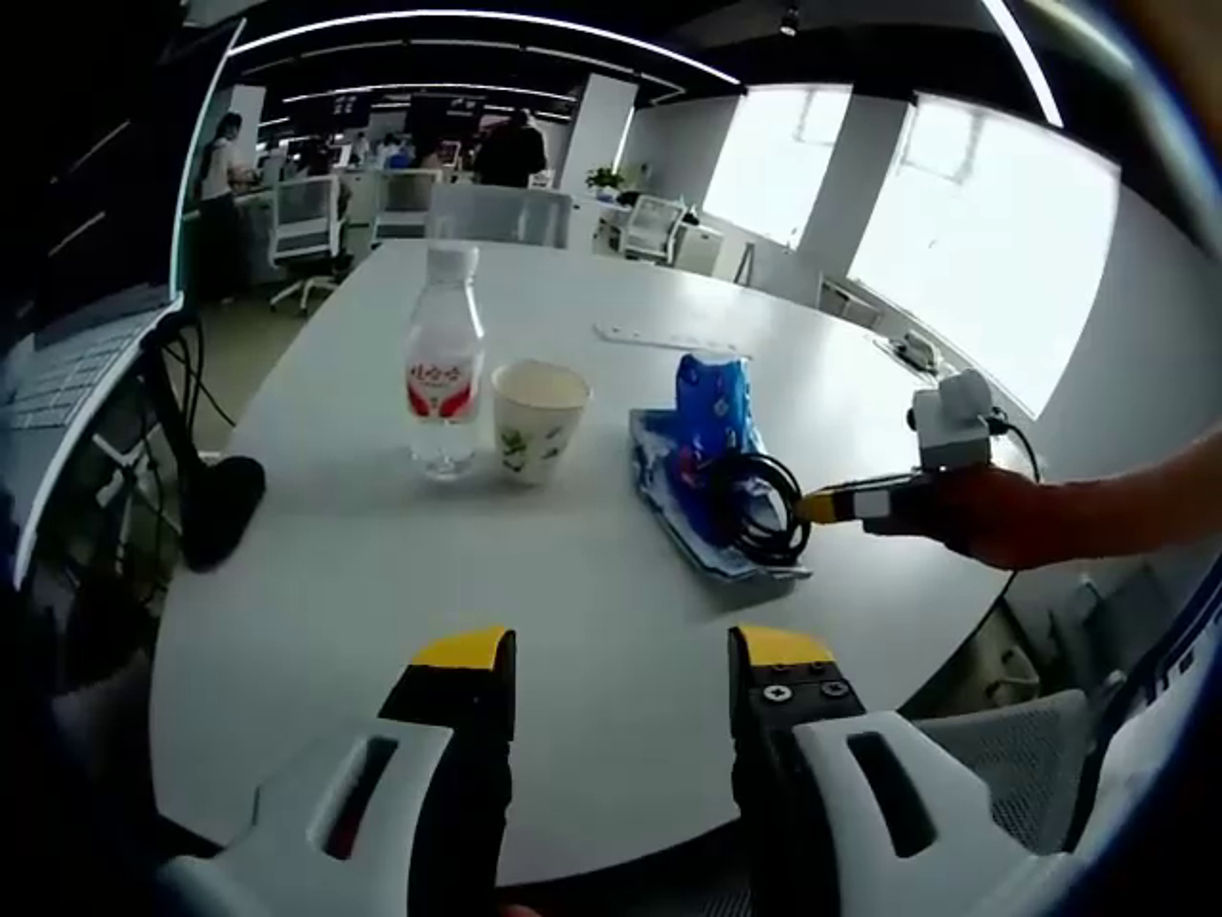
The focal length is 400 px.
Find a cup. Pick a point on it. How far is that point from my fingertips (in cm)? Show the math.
Where the fingertips would meet: at (614, 611), depth ≈ 12.4 cm
Cup: at (531, 425), depth ≈ 27.1 cm
Forward = object depth - fingertip depth = 27.1 - 12.4 = 14.7 cm
Right of the fingertips ≈ -5.9 cm
Down from the fingertips ≈ -7.1 cm
Distance = sqrt(forward^2 + right^2 + down^2) = sqrt(14.7^2 + (-5.9)^2 + (-7.1)^2) = 17.4 cm
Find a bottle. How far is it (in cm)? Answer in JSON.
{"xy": [443, 329], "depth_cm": 21.8}
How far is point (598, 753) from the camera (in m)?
0.17
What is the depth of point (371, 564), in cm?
21.9
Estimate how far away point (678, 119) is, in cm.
411.3
